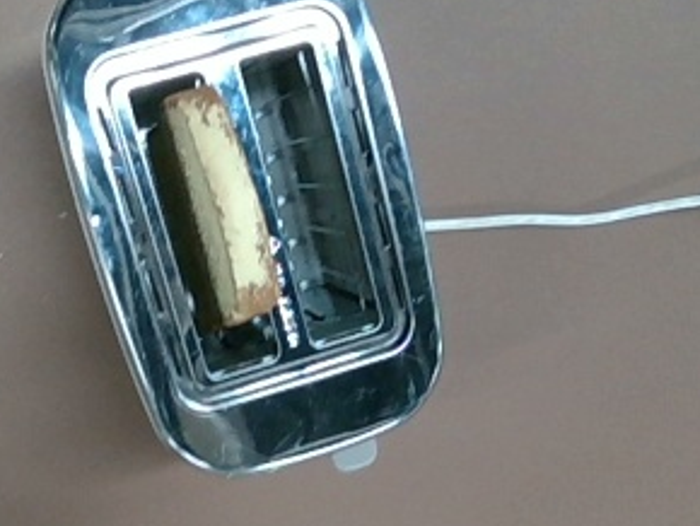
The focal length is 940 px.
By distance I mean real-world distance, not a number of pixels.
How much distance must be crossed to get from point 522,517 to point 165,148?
41.1 cm

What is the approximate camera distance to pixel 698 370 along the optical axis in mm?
712

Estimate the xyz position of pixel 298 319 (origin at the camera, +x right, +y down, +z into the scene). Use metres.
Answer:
(-0.025, 0.028, 0.448)

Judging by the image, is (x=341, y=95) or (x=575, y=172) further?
(x=575, y=172)

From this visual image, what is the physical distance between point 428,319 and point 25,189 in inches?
10.88

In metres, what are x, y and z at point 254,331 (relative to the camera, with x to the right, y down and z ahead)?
(-0.046, 0.033, 0.446)

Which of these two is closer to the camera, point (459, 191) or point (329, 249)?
point (329, 249)

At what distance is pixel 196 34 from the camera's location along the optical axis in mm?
418

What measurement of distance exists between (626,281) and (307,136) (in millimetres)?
317

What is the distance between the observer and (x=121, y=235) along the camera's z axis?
41.9cm

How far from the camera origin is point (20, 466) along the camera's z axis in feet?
1.936

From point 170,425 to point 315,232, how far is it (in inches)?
5.34

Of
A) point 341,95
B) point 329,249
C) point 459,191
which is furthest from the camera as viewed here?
point 459,191

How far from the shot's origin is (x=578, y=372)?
687 millimetres

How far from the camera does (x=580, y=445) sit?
69.4 centimetres

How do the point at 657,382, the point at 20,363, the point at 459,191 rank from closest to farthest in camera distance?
the point at 20,363, the point at 459,191, the point at 657,382

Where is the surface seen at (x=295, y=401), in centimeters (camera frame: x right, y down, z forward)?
(-2.7, 6.7, 44.7)

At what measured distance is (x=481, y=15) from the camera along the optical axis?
64.2 cm

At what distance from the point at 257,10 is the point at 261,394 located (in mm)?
175

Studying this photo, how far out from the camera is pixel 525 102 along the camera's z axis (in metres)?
0.657

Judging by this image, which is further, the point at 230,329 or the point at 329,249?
the point at 329,249

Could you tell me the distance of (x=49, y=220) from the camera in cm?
58.2

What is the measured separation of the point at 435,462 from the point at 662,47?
32.6 centimetres
